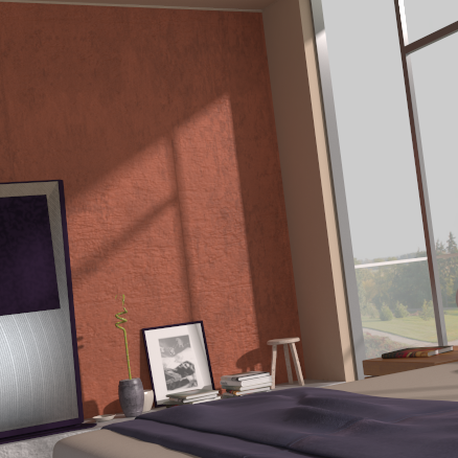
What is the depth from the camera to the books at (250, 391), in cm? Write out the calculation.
Opposite edges: (223, 393), (271, 388)
Physical size parallel to the image plane: about 33.3 cm
Size in the image = sqrt((271 - 223)^2 + (393 - 388)^2) = 48 px
Focal length: about 930 px
Depth = focal length * physical size / size in the image = 930 * 33.3 / 48 = 645.2 cm
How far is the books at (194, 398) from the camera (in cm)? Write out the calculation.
Opposite edges: (168, 402), (219, 395)
Physical size parallel to the image plane: about 34.8 cm
Size in the image = sqrt((219 - 168)^2 + (402 - 395)^2) = 51 px
Depth = focal length * physical size / size in the image = 930 * 34.8 / 51 = 634.6 cm
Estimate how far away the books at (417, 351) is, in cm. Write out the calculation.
Opposite edges: (381, 355), (452, 350)
Physical size parallel to the image plane: about 37.0 cm
Size in the image = sqrt((452 - 381)^2 + (355 - 350)^2) = 71 px
Depth = focal length * physical size / size in the image = 930 * 37.0 / 71 = 484.6 cm
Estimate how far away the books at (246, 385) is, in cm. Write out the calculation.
Opposite edges: (223, 388), (270, 381)
Physical size parallel to the image plane: about 33.1 cm
Size in the image = sqrt((270 - 223)^2 + (388 - 381)^2) = 48 px
Depth = focal length * physical size / size in the image = 930 * 33.1 / 48 = 641.3 cm
